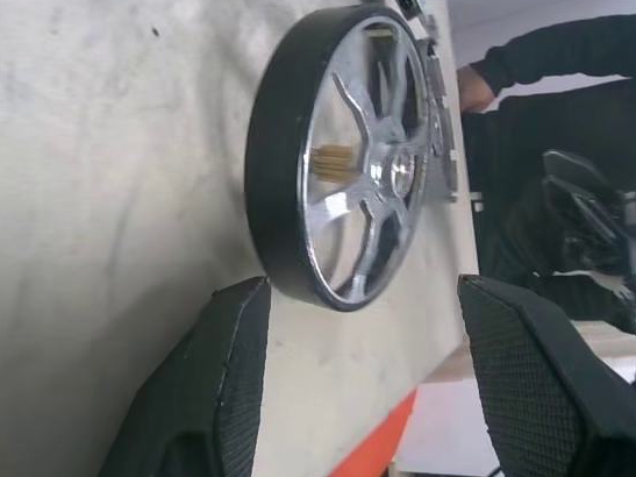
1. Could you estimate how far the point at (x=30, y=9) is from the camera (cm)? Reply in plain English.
Roughly 6.8 centimetres from the viewpoint.
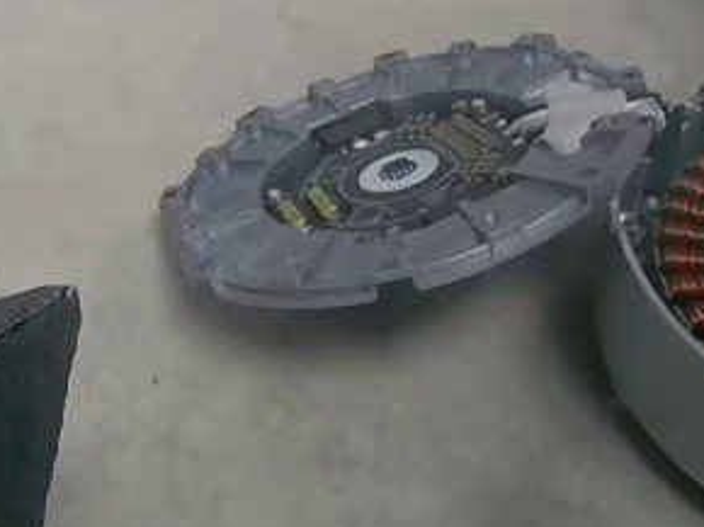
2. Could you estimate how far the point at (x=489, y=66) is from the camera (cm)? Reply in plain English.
Roughly 19.5 centimetres from the viewpoint.
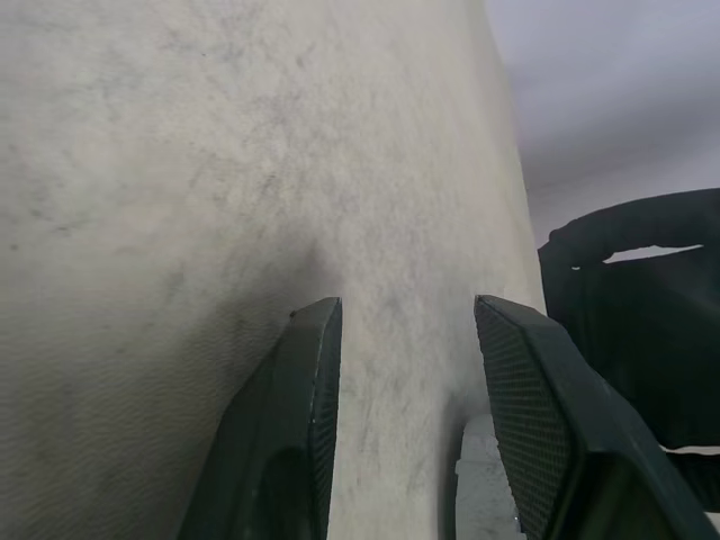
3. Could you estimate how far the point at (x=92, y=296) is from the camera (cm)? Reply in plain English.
Roughly 6.2 centimetres from the viewpoint.
